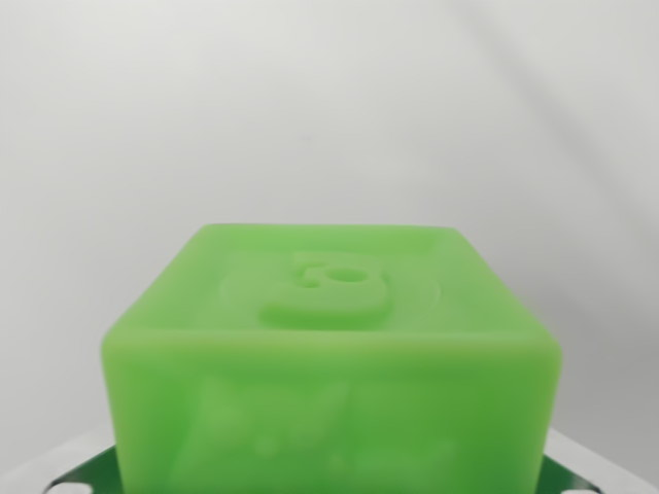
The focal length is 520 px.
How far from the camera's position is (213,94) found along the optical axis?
216 mm

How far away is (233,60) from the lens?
213 millimetres

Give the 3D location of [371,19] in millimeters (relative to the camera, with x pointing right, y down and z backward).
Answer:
(13, -91, -209)

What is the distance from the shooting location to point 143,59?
212 mm

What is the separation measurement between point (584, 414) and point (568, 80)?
15.9cm

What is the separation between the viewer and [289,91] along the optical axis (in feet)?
0.709

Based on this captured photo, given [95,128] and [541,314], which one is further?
[541,314]

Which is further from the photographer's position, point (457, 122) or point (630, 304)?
point (630, 304)

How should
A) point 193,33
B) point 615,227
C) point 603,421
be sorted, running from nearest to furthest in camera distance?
point 193,33 < point 615,227 < point 603,421

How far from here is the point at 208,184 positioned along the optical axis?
227mm

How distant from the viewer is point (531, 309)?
0.799ft

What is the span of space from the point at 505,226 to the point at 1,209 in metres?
0.221

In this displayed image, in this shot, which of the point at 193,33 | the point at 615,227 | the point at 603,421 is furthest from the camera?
the point at 603,421

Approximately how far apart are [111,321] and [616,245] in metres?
0.233

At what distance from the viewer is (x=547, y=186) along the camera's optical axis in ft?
0.747

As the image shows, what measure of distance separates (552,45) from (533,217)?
7.1 cm

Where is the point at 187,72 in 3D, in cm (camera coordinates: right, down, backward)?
(-6.1, -7.2, -21.4)

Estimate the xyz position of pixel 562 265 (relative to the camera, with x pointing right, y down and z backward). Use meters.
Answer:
(0.102, 0.007, -0.238)

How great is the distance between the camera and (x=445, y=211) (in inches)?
9.06

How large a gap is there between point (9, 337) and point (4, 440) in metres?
0.059

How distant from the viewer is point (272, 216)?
0.231 metres

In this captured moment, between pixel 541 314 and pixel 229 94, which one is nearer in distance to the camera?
pixel 229 94

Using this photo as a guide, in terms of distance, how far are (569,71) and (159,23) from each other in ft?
0.547
